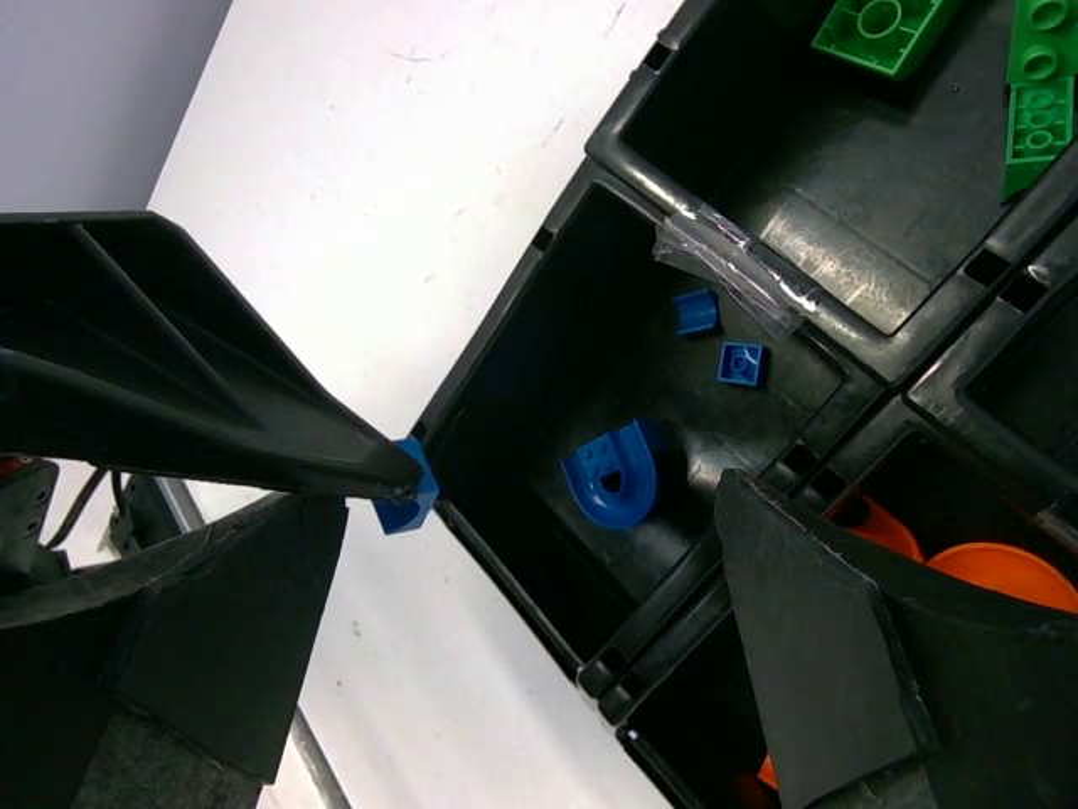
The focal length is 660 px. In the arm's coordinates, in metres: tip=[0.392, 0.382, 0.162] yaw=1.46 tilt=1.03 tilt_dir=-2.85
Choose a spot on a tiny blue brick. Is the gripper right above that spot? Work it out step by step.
Tiny blue brick: at (421, 491)
Where the gripper would land: (735, 457)
Offset right in the picture ~ -0.018 m
Offset up in the picture ~ -0.002 m
Picture right, in the arm's axes = (cos(yaw), sin(yaw)) = (cos(1.46), sin(1.46)) = (0.111, 0.994)
Picture up, in the arm's axes = (-sin(yaw), cos(yaw)) = (-0.994, 0.111)
Move = offset right * picture right + offset up * picture up = -0.018 * (0.111, 0.994) + (-0.002) * (-0.994, 0.111) = (0.000, -0.018) m
New position = tip + move = (0.392, 0.382) + (0.000, -0.018) = (0.392, 0.364) m
Distance to move = sqrt(0.000**2 + (-0.018)**2) = 0.018 m
Lined up (within 0.02 m)? 0.018 < 0.02, so yes
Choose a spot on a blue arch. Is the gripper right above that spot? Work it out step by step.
Blue arch: at (615, 474)
Where the gripper would land: (735, 457)
Offset right in the picture ~ -0.047 m
Offset up in the picture ~ -0.008 m
Picture right, in the arm's axes = (cos(yaw), sin(yaw)) = (cos(1.46), sin(1.46)) = (0.111, 0.994)
Picture up, in the arm's axes = (-sin(yaw), cos(yaw)) = (-0.994, 0.111)
Move = offset right * picture right + offset up * picture up = -0.047 * (0.111, 0.994) + (-0.008) * (-0.994, 0.111) = (0.003, -0.048) m
New position = tip + move = (0.392, 0.382) + (0.003, -0.048) = (0.395, 0.334) m
Distance to move = sqrt(0.003**2 + (-0.048)**2) = 0.048 m
Lined up (within 0.02 m)? 0.048 >= 0.02, so no
